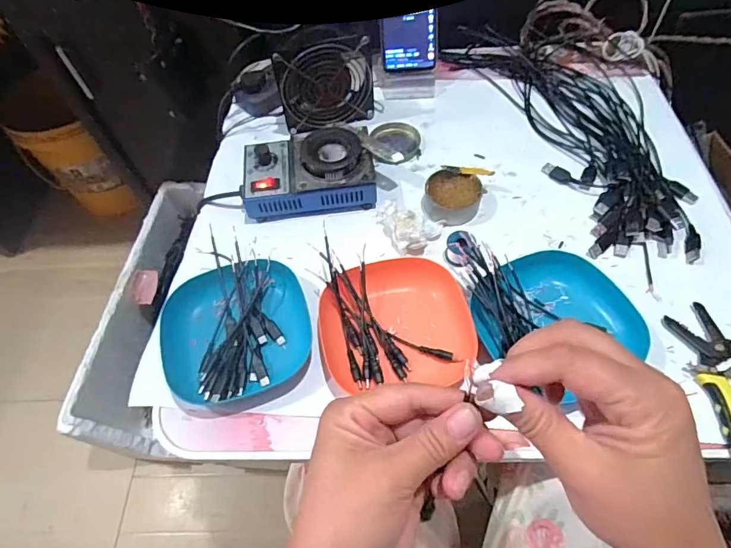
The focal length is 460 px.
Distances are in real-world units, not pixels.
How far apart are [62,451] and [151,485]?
0.651ft

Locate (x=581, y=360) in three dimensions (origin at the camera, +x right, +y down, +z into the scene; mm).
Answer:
(97, 39, 206)

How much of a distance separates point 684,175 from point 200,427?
589 millimetres

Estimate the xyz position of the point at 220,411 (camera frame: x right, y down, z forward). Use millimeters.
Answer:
(-130, 124, 415)

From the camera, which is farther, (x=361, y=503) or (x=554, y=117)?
(x=554, y=117)

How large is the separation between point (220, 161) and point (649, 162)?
20.42 inches

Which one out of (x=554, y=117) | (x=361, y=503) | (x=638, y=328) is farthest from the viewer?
(x=554, y=117)

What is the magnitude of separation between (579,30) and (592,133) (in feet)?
0.581

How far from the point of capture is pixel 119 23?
66.8 cm

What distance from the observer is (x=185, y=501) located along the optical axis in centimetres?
85.2

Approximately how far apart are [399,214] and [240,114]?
12.12 inches

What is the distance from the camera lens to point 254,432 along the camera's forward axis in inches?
16.41

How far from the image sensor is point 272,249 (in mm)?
516

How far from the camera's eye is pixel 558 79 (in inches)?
24.74

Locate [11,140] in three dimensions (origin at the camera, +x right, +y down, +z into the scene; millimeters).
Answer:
(-812, -306, 1055)

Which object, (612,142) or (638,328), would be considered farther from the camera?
(612,142)

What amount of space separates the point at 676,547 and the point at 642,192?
0.411 m

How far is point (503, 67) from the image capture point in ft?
2.150

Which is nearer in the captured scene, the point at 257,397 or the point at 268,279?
the point at 257,397

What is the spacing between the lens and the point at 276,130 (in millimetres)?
635

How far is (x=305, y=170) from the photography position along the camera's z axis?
516 mm

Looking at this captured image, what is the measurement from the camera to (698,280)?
466mm

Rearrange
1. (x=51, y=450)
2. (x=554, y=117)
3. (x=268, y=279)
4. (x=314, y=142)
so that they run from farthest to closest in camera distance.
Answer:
(x=51, y=450), (x=554, y=117), (x=314, y=142), (x=268, y=279)
